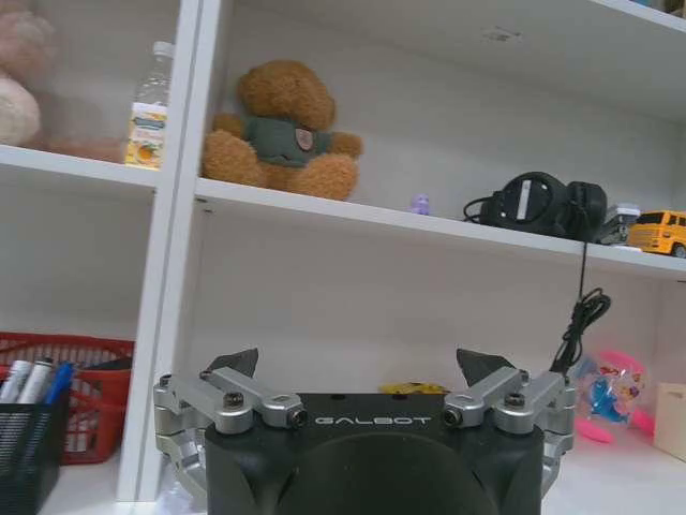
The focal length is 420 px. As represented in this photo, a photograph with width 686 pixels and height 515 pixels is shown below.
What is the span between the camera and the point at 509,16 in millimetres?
621

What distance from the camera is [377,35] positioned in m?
0.716

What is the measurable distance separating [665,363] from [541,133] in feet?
1.832

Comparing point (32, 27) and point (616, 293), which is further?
point (616, 293)

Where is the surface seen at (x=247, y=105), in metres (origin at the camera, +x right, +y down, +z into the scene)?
(-0.139, -0.237, 0.639)

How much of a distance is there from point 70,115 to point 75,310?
29.3 centimetres

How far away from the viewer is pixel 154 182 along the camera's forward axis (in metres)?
0.434

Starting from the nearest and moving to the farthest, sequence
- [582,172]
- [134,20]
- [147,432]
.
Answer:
[147,432] < [134,20] < [582,172]

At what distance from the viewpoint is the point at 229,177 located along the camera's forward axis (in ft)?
1.581

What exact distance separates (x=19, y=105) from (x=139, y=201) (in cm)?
18.1

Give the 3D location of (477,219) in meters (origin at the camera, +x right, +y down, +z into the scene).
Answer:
(0.241, -0.071, 0.725)

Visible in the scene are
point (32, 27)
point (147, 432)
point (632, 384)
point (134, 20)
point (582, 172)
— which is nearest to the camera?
point (147, 432)

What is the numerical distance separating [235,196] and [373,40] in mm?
457

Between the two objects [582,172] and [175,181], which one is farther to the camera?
[582,172]

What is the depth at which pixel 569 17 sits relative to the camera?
1.990ft

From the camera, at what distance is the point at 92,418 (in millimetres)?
490

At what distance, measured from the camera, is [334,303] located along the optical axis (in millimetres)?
732

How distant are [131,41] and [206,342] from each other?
48.5cm

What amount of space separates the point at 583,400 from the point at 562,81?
621 millimetres

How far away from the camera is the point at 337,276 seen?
2.402 ft

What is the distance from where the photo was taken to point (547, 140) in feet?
2.754

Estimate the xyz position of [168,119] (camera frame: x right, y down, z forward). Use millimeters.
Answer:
(-177, -147, 437)

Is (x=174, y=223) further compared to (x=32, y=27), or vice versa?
(x=32, y=27)
